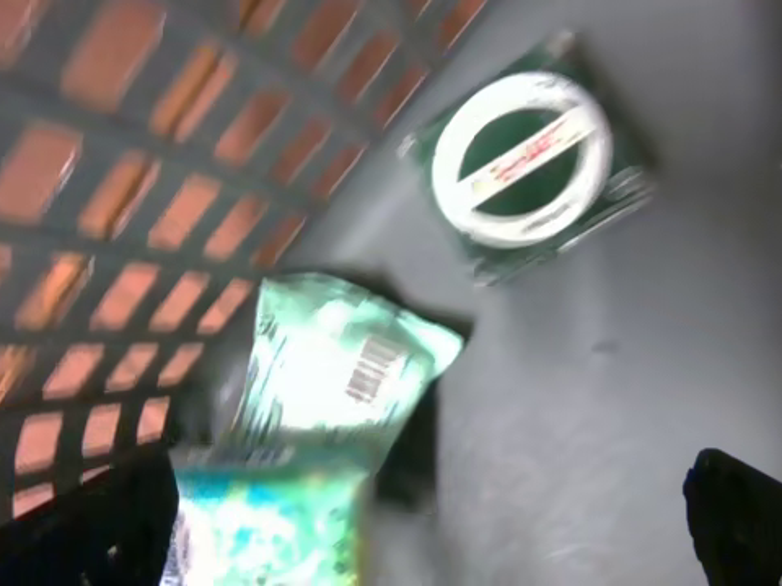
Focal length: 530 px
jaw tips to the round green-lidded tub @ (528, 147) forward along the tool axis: 10.8 centimetres
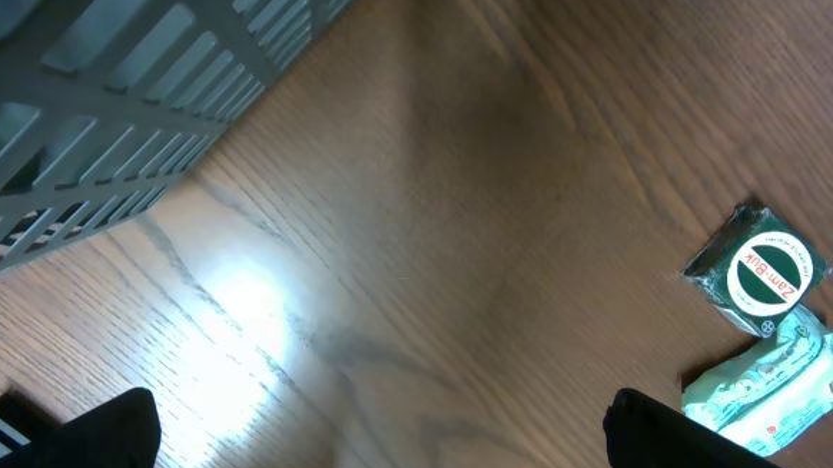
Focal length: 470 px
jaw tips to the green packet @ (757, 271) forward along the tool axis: 19.2 centimetres
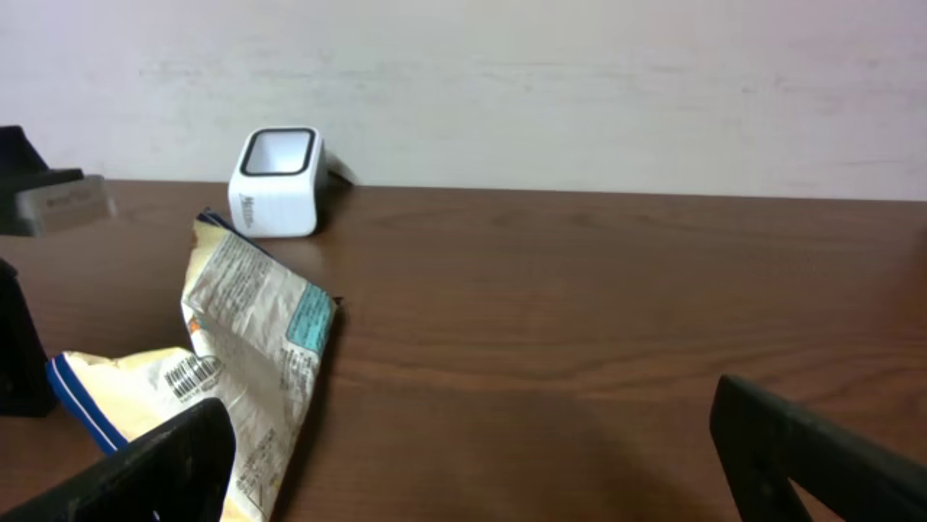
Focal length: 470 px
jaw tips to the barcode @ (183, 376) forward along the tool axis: 9.6 centimetres
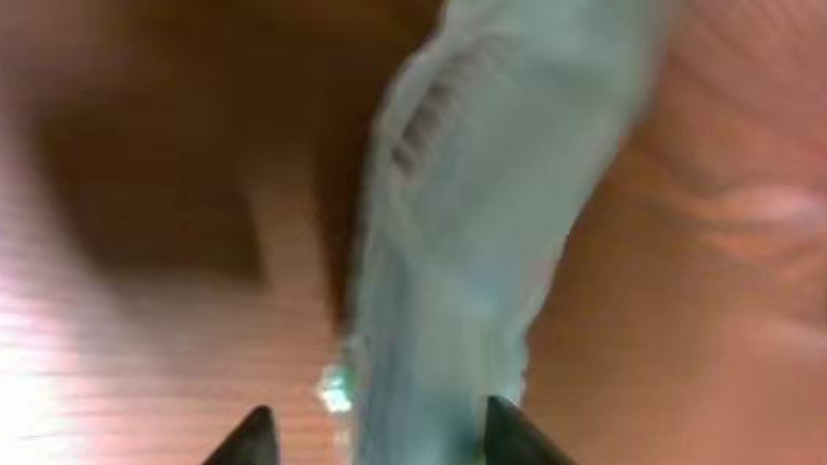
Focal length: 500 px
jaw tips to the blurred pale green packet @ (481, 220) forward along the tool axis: 5.4 centimetres
